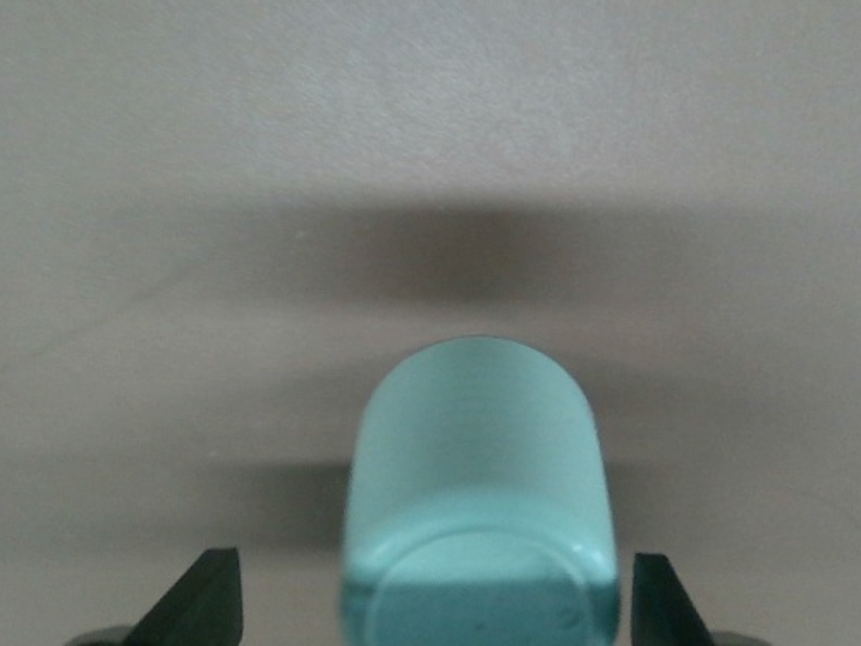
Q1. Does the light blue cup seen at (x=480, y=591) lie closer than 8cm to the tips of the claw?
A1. Yep.

